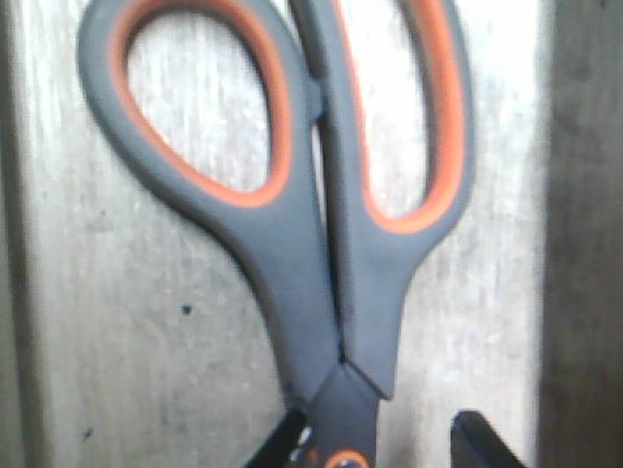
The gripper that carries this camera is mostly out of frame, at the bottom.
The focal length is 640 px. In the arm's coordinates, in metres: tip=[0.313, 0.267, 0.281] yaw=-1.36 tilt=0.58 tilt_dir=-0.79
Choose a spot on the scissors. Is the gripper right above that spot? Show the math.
Scissors: at (331, 310)
Going straight down, the gripper lands at: (348, 425)
Error right in the picture ≈ -0.003 m
Error up in the picture ≈ 0.025 m
Picture right, in the arm's axes = (cos(yaw), sin(yaw)) = (cos(-1.36), sin(-1.36)) = (0.209, -0.978)
Picture up, in the arm's axes = (-sin(yaw), cos(yaw)) = (0.978, 0.209)
Move = error right * picture right + error up * picture up = -0.003 * (0.209, -0.978) + 0.025 * (0.978, 0.209) = (0.024, 0.008) m
Target = tip + move = (0.313, 0.267) + (0.024, 0.008) = (0.337, 0.275) m
Distance to move = sqrt(0.024^2 + 0.008^2) = 0.025 m
Lined up (within 0.02 m)? 0.025 >= 0.02, so no
